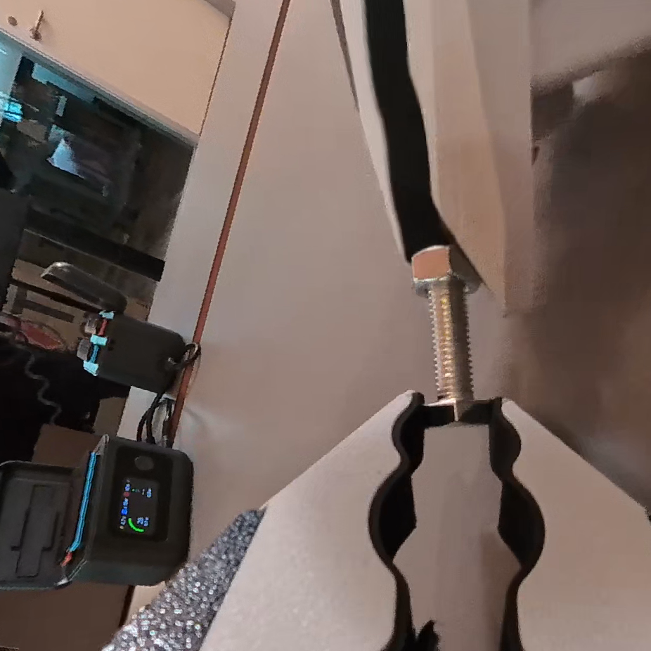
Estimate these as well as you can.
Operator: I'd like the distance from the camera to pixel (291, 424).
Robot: 26.7 centimetres.
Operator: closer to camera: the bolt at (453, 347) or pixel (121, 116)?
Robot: The bolt at (453, 347).
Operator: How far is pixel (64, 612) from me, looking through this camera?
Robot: 45.7 centimetres.
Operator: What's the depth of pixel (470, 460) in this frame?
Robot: 15.7 centimetres.
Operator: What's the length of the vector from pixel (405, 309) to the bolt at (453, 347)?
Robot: 8.4 centimetres.
